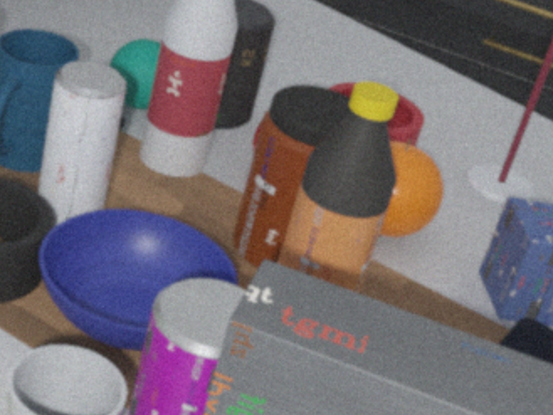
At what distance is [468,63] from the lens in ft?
8.113

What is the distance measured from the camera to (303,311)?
597 millimetres

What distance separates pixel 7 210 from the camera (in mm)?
897

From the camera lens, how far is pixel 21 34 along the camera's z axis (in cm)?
99.1

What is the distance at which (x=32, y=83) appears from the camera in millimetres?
951

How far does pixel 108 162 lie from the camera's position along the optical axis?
0.907 m

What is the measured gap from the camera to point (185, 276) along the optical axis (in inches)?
35.35

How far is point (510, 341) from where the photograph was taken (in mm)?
943

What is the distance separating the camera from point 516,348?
93.8cm

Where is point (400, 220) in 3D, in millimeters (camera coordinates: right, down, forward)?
(101, 11, 1007)
